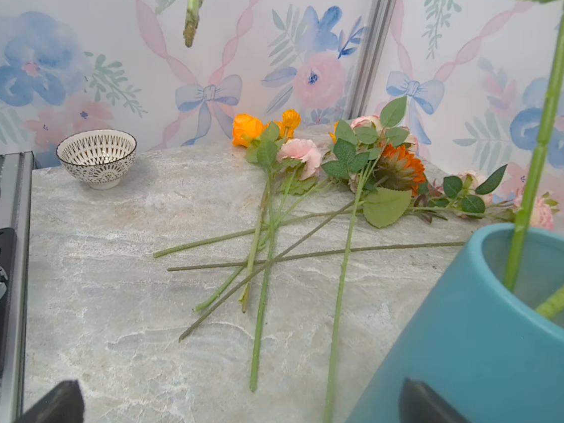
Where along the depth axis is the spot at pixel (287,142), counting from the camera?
22.4 in
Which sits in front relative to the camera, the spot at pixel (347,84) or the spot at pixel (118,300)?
the spot at pixel (118,300)
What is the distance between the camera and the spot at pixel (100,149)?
20.7 in
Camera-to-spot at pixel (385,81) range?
31.9 in
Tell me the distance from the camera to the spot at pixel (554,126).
22.4 in
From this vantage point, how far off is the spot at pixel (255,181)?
22.7 in
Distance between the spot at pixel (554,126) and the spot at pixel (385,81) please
13.3 in
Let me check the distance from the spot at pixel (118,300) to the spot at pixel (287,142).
13.6 in
